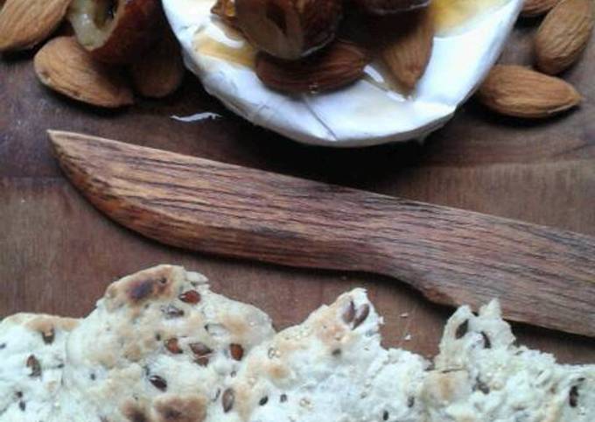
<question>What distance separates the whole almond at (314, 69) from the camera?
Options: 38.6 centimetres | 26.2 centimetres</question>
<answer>38.6 centimetres</answer>
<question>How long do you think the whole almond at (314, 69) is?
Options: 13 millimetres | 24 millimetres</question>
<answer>24 millimetres</answer>
